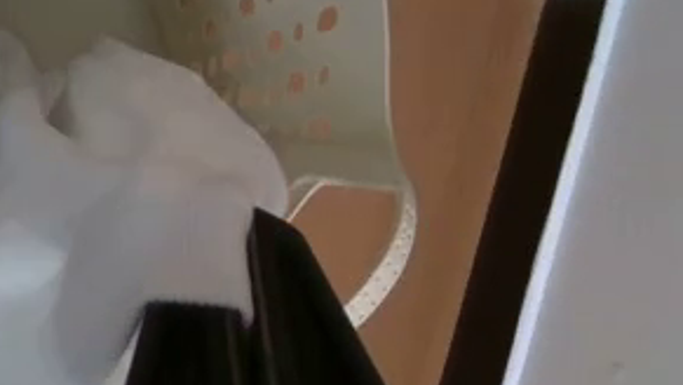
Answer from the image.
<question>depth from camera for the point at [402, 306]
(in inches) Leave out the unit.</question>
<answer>33.6</answer>
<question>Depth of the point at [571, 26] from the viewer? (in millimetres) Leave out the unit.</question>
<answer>937</answer>
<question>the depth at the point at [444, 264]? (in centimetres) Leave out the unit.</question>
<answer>88.5</answer>
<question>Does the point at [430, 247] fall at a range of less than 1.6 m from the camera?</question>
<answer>yes</answer>
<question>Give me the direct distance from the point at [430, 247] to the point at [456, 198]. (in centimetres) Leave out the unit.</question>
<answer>6.5</answer>
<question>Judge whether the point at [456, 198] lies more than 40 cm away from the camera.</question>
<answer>yes</answer>
